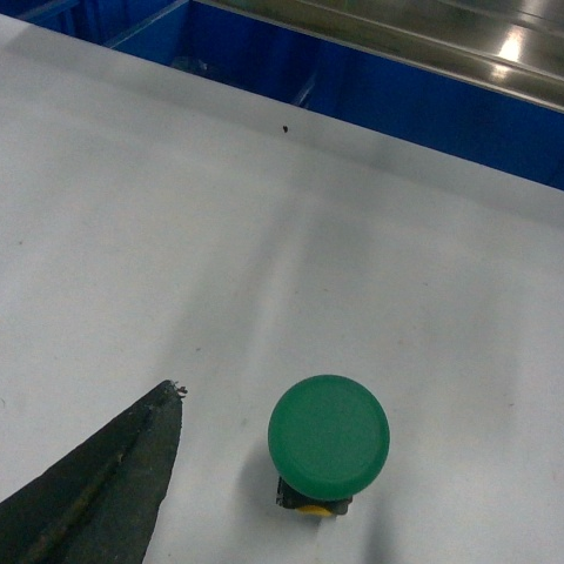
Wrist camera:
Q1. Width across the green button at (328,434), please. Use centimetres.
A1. 3.7 cm

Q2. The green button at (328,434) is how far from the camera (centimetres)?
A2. 14.4 cm

